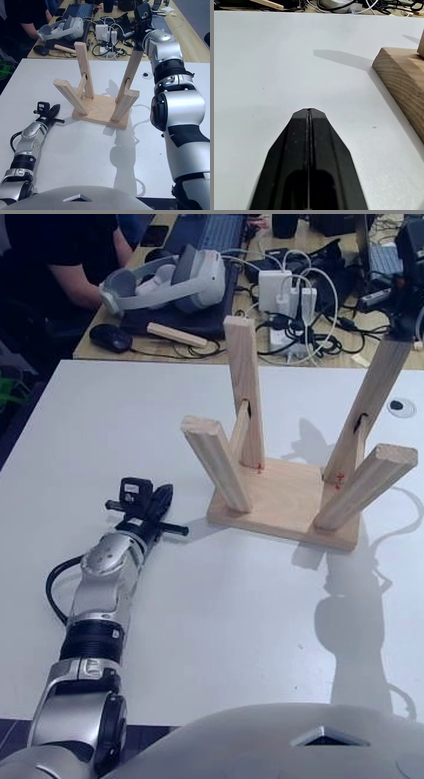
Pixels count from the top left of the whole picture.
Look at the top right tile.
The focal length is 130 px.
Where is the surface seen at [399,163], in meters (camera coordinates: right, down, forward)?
(0.057, 0.042, 0.098)

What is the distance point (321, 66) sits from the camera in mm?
179

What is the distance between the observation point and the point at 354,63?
7.70 inches

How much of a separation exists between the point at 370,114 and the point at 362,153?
0.04m

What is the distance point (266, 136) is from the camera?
9.8cm

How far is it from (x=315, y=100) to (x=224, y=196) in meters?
0.10

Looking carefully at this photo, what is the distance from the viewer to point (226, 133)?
0.313 feet

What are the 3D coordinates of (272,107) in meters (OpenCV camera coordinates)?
(-0.043, 0.003, 0.118)

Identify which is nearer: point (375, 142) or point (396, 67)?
point (375, 142)

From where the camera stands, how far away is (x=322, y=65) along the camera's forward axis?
0.18 metres

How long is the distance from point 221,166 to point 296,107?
0.07 meters

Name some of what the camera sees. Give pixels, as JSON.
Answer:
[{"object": "desk", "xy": [235, 65]}]

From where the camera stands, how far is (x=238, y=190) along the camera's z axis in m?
0.07

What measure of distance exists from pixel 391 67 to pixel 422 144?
84 millimetres

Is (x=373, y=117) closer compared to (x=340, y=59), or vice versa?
(x=373, y=117)

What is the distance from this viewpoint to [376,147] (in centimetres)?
10.4

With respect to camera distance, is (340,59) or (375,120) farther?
(340,59)

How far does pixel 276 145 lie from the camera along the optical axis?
0.06 m
